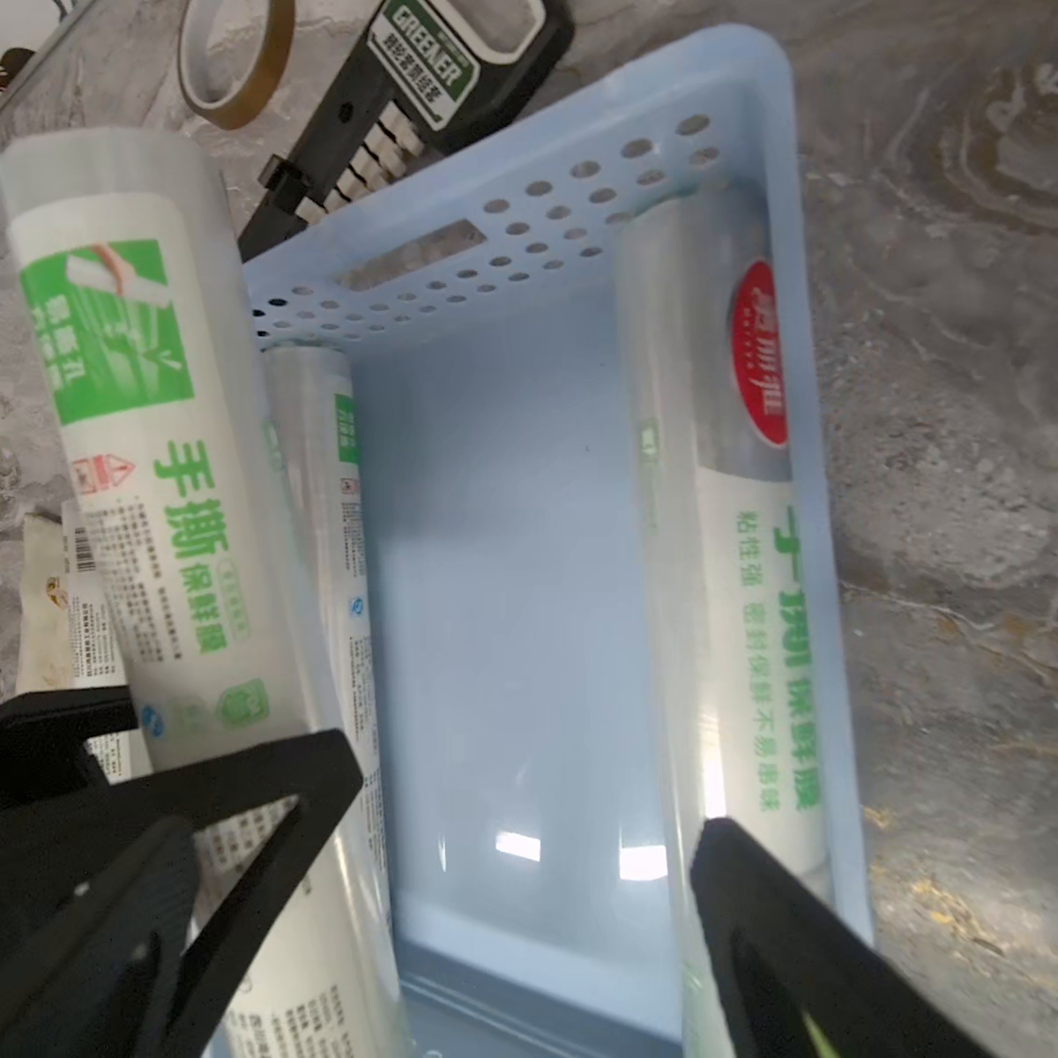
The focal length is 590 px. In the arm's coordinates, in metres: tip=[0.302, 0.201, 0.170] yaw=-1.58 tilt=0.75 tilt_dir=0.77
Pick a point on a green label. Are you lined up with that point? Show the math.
Green label: pixel (427, 64)
Spot straight below the gripper: (661, 700)
Gap right in the picture ≈ -0.101 m
Gap up in the picture ≈ 0.248 m
Picture right, in the arm's axes = (cos(yaw), sin(yaw)) = (cos(-1.58), sin(-1.58)) = (-0.009, -1.000)
Picture up, in the arm's axes = (-sin(yaw), cos(yaw)) = (1.000, -0.009)
Move = gap right × picture right + gap up × picture up = -0.101 × (-0.009, -1.000) + 0.248 × (1.000, -0.009) = (0.249, 0.099) m
Target = tip + move = (0.302, 0.201) + (0.249, 0.099) = (0.551, 0.300) m
Distance to move = √(0.249² + 0.099²) = 0.268 m
Lined up (within 0.02 m)? 0.268 ≥ 0.02, so no
